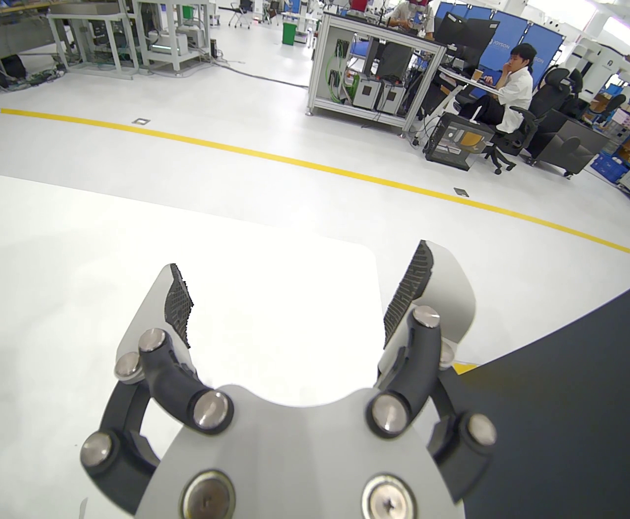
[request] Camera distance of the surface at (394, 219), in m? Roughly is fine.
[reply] Roughly 1.6 meters
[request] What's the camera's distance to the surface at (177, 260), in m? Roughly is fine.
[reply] Roughly 0.4 meters
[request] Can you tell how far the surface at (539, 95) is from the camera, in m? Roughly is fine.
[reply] Roughly 2.2 meters
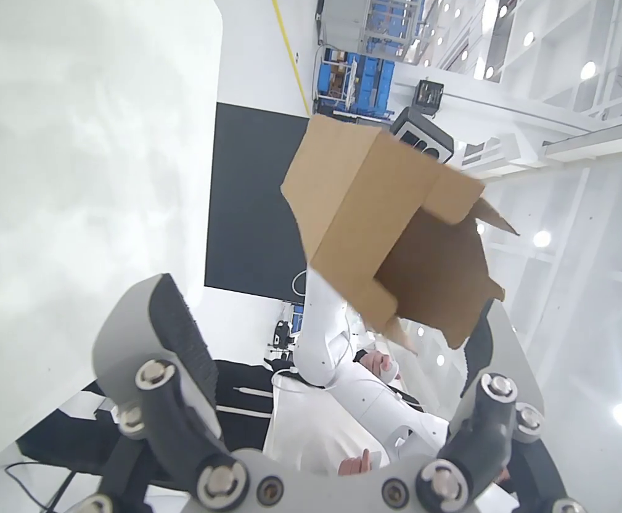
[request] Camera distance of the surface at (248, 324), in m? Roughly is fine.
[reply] Roughly 4.2 meters
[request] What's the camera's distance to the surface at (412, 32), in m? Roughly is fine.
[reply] Roughly 5.7 meters
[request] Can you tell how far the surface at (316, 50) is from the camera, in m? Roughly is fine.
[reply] Roughly 6.0 meters
